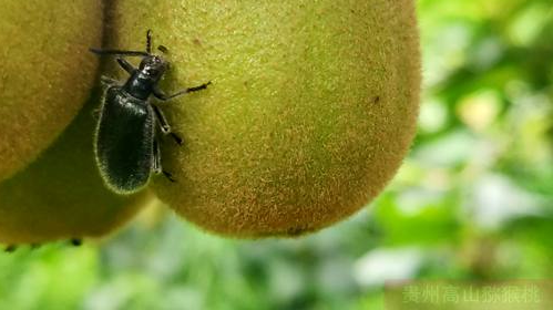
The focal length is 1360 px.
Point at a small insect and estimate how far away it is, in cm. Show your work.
Pixel: (133, 121)
Endpoints: (122, 193), (147, 30)
Size in pixels = sqrt((147 - 122)^2 + (193 - 30)^2) = 165 px
Physical size ≈ 2.4 cm
Depth = focal length * physical size / size in pixels = 1360 * 2.4 / 165 = 19.8 cm
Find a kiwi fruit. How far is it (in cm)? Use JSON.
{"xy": [47, 196], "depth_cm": 21.9}
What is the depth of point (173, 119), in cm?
19.6
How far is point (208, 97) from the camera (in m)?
0.191
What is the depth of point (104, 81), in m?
0.199
